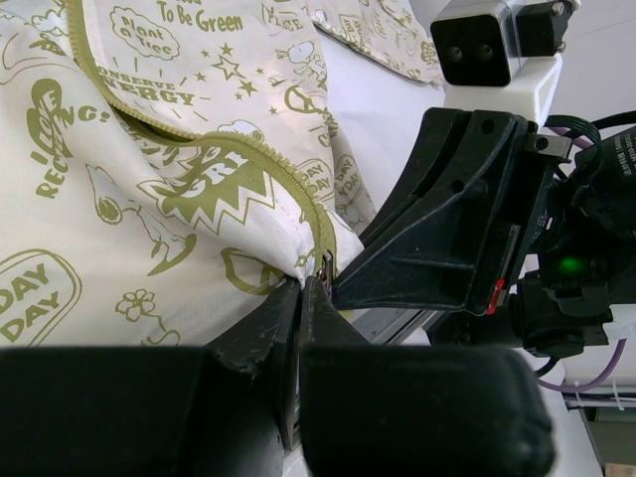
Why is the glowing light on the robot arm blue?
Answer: The glowing light is green, not blue.
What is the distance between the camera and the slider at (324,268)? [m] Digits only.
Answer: 0.159
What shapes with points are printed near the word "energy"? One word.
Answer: Stars
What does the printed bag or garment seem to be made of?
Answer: It seems to be made of fabric.
